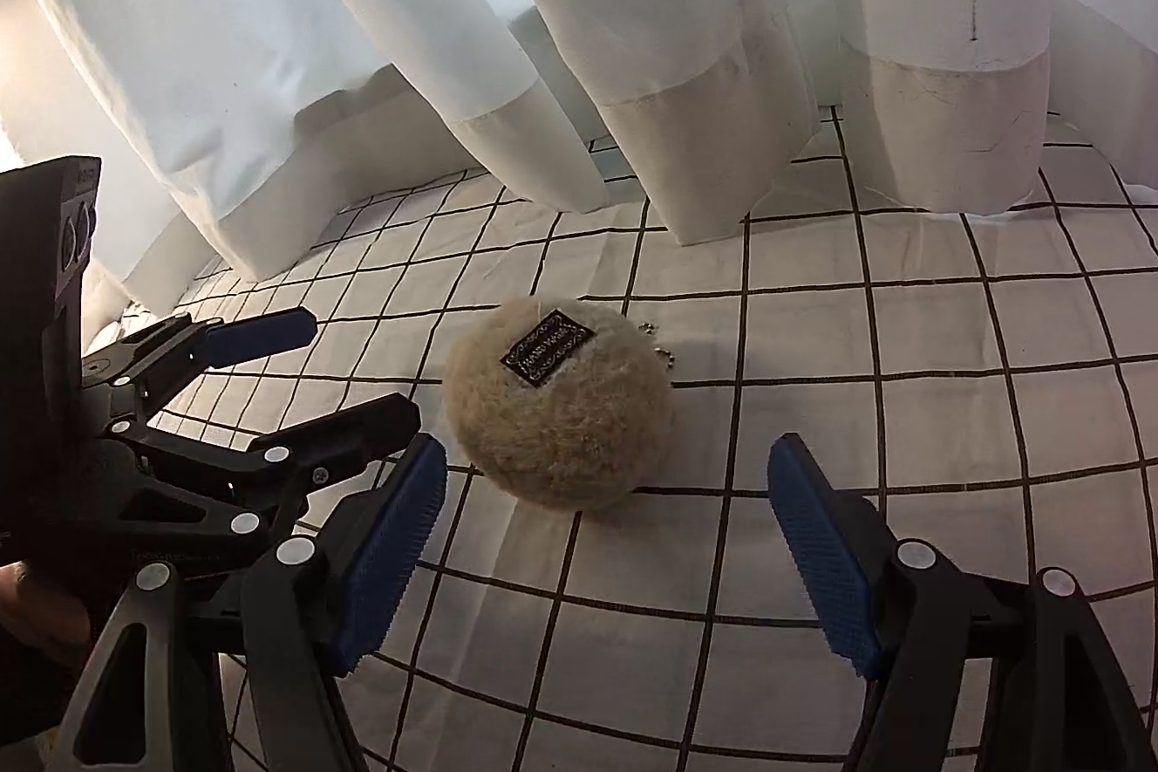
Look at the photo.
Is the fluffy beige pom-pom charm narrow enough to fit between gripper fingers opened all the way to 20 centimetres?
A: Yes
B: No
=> A
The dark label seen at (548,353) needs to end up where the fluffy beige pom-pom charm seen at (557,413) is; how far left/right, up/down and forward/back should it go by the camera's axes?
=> Right by 0.4 centimetres; down by 1.5 centimetres; back by 1.2 centimetres.
